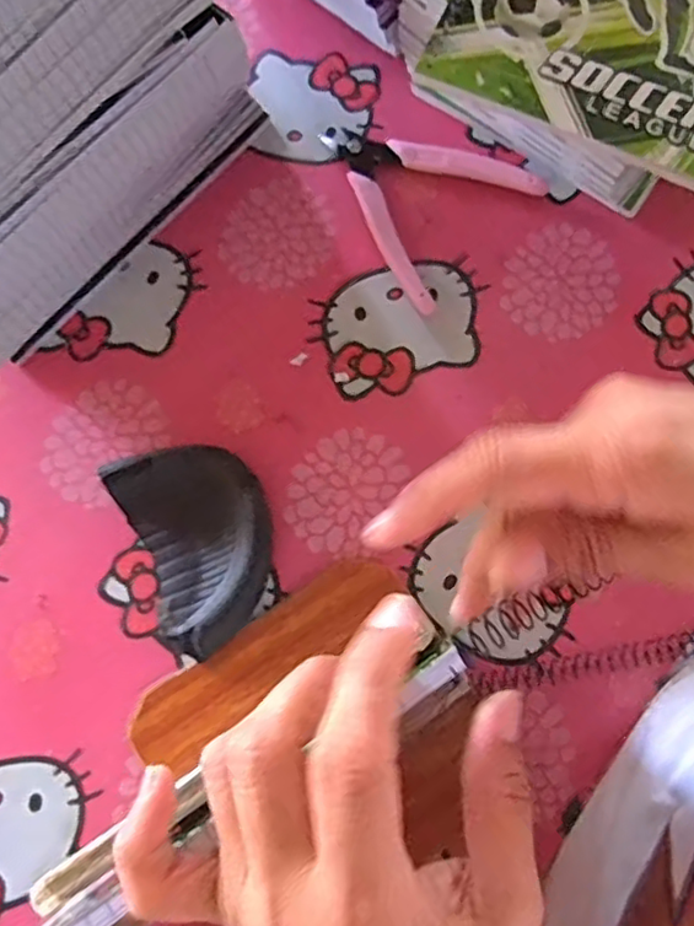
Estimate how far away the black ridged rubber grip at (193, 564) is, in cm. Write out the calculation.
Edges: (131, 456), (203, 661)
Real size across the line of sight ≈ 10.7 cm
Apparent size = √((203 - 131)² + (661 - 456)²) = 217 px
Focal length ≈ 720 px
Distance from the camera = focal length · real size / apparent size = 720 · 10.7 / 217 = 35.5 cm
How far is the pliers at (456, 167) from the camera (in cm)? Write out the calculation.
Edges: (320, 135), (547, 193)
Real size across the line of sight ≈ 13.1 cm
Apparent size = √((547 - 320)² + (193 - 135)²) = 234 px
Distance from the camera = focal length · real size / apparent size = 720 · 13.1 / 234 = 40.3 cm
